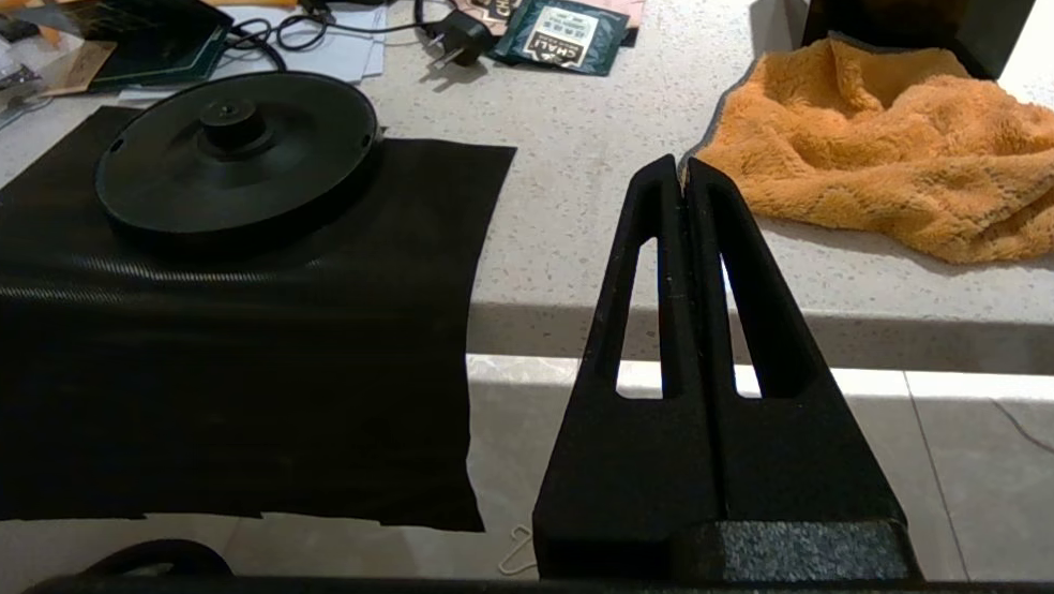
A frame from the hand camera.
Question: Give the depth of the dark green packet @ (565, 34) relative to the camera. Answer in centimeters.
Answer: The camera is 46.8 centimeters from the dark green packet @ (565, 34).

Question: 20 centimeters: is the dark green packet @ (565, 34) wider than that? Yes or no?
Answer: No.

